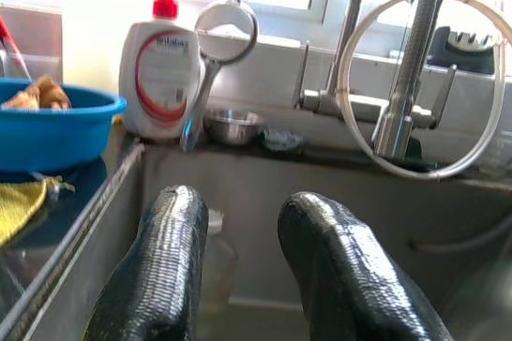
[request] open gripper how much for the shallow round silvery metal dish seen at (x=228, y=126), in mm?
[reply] 71 mm
